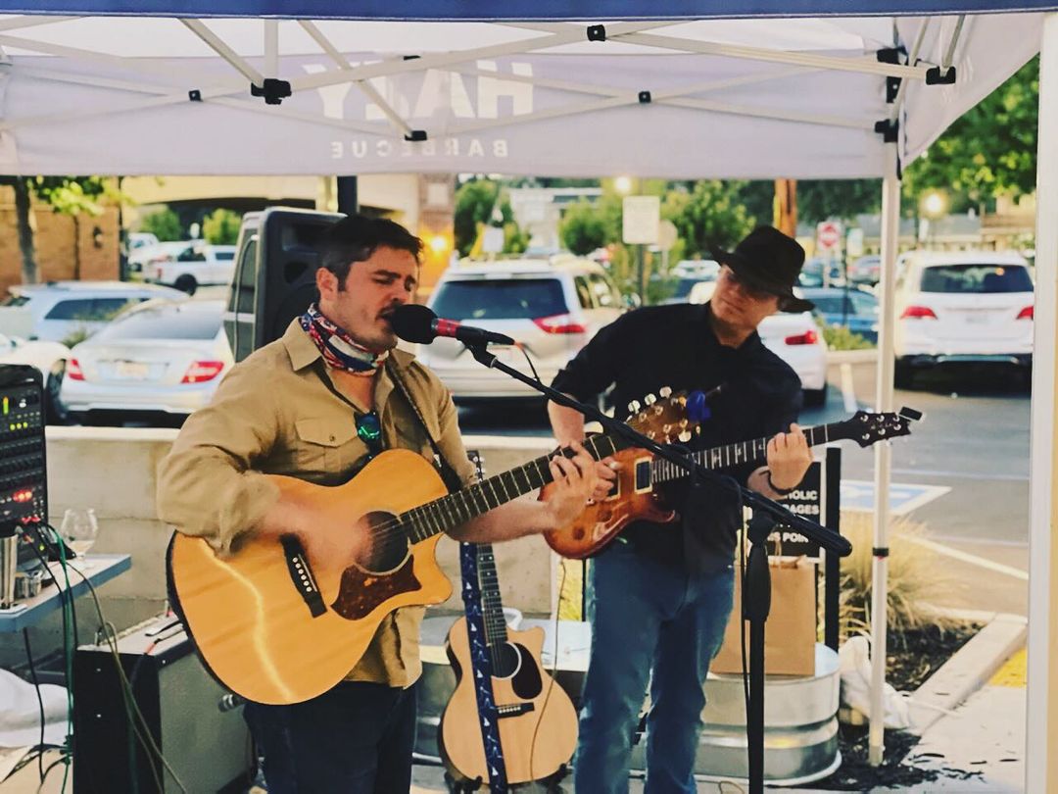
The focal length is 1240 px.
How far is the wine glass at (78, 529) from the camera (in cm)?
418.4
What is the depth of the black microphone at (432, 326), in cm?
264.3
